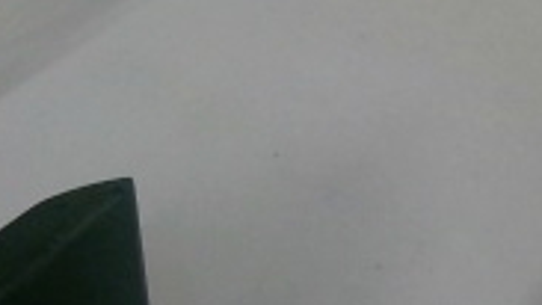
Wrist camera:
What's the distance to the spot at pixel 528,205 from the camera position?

15.1 centimetres

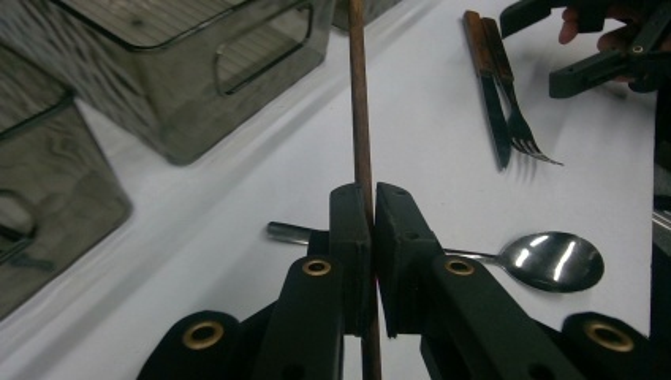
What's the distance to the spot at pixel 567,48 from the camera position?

35.4 centimetres

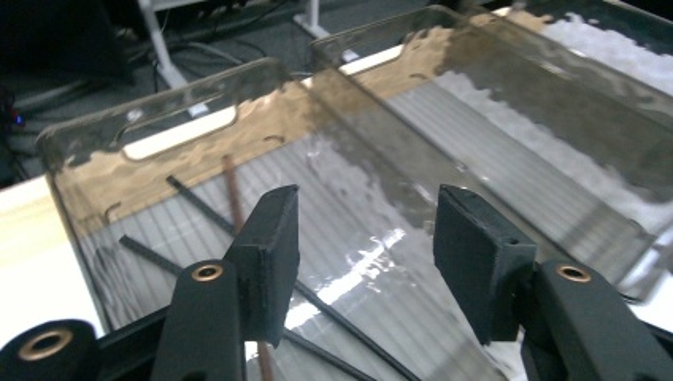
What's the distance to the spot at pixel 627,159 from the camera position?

25.8 centimetres

